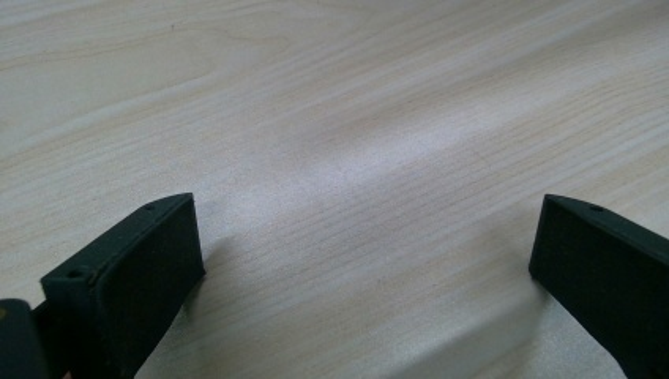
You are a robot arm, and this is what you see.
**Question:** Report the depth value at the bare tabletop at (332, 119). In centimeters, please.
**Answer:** 12.2 cm

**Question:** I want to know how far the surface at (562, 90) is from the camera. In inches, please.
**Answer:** 5.0 in

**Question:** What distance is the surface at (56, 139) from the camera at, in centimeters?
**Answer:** 11.9 cm

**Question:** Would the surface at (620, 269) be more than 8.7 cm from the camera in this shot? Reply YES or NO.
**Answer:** NO

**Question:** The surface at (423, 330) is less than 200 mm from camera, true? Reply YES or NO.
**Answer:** YES

